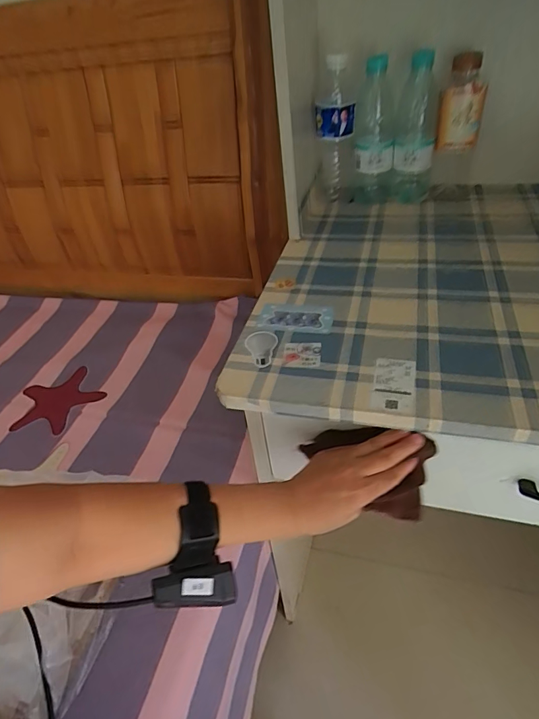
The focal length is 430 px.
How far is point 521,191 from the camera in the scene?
72.5cm

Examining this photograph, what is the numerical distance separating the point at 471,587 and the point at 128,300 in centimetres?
100.6

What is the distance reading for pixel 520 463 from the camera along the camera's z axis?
445mm

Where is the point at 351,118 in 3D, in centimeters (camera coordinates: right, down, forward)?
(12.8, -37.6, 67.7)

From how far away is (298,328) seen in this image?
508mm

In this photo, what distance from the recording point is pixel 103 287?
105.4cm

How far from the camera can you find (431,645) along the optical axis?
875mm

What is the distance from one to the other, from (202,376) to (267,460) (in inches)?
13.03

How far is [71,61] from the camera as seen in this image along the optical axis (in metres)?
0.774

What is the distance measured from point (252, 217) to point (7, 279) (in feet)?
2.239

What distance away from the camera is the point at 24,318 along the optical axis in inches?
41.74

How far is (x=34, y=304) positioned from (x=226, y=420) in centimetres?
67.3

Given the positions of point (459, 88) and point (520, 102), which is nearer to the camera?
point (459, 88)

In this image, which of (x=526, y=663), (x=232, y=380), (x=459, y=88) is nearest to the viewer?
(x=232, y=380)

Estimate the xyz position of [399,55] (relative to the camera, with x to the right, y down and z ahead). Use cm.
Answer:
(19.8, -46.5, 66.2)

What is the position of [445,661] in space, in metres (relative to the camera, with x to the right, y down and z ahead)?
(0.346, 0.593, 0.854)

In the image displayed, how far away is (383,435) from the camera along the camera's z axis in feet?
1.435

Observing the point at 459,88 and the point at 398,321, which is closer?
the point at 398,321

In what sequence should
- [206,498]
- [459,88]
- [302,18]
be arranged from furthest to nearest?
[302,18] → [459,88] → [206,498]

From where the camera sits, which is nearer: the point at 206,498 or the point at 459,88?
the point at 206,498

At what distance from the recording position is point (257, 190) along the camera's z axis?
0.823 metres

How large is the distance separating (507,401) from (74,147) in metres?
0.879

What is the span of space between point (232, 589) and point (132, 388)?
0.520 m
